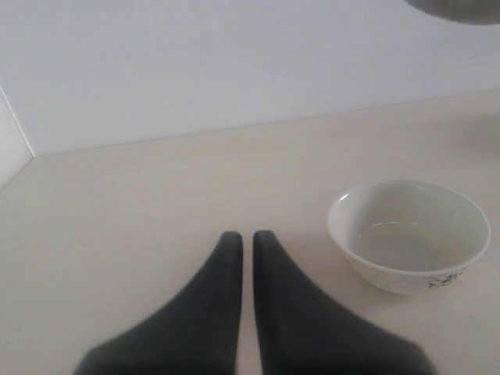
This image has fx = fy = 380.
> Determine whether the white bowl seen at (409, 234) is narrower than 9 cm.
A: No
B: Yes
A: No
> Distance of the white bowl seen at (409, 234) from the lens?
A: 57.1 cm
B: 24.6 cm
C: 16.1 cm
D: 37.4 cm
D: 37.4 cm
